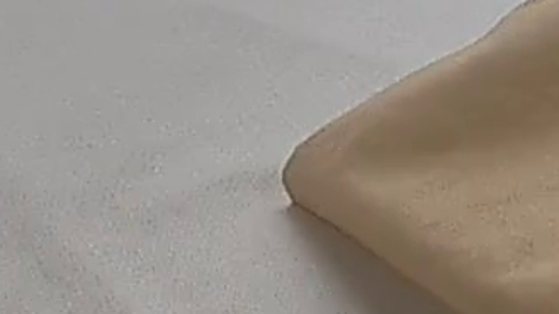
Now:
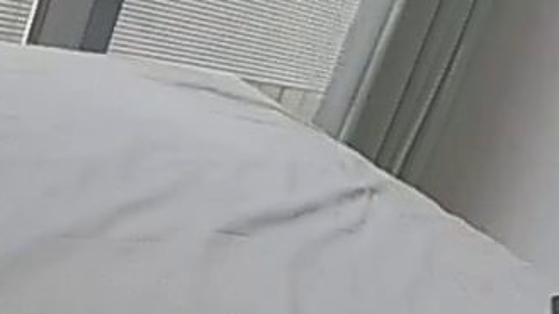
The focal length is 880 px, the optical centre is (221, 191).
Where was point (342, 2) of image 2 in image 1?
out of view
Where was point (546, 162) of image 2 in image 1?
out of view
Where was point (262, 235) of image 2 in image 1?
out of view
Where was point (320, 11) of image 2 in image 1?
out of view
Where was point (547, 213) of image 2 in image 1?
out of view
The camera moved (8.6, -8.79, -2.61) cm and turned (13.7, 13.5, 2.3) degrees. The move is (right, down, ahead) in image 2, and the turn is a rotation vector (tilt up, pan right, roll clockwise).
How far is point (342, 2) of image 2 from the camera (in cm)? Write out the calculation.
In image 1: out of view, so can't triangulate
Estimated depth ≈ 198.7 cm
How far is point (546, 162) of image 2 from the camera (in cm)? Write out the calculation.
In image 1: out of view, so can't triangulate
Estimated depth ≈ 214.9 cm
